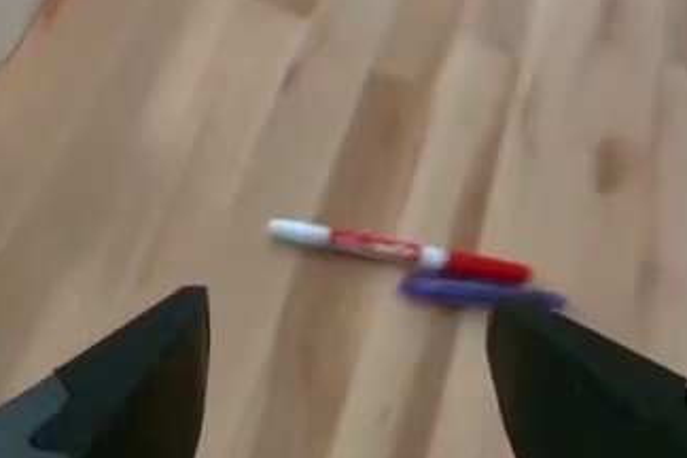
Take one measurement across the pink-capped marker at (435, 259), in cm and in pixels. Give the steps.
Actual size: about 13.7 cm
Edge pixels: (269, 226), (527, 278)
Size in the image = sqrt((527 - 269)^2 + (278 - 226)^2) = 263 px
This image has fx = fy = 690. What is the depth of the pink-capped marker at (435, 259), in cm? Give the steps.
Depth = focal length * actual size / size in the image = 690 * 13.7 / 263 = 35.9 cm
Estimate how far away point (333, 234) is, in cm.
35.1
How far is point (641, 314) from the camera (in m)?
0.362
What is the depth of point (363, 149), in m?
0.382
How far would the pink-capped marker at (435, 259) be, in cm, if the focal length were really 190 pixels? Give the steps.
Depth = focal length * actual size / size in the image = 190 * 13.7 / 263 = 9.9 cm
